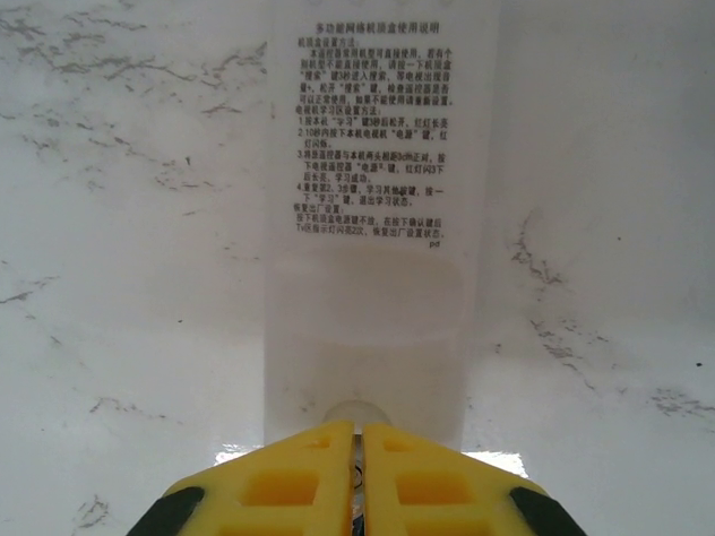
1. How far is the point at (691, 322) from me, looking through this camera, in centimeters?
about 10.8 centimeters
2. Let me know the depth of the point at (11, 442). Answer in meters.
about 0.136 meters
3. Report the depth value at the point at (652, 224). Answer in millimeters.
about 105 millimeters
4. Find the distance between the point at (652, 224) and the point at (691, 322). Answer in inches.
about 1.0 inches
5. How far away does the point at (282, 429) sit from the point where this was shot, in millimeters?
about 107 millimeters
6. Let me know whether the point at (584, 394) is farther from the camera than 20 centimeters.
no
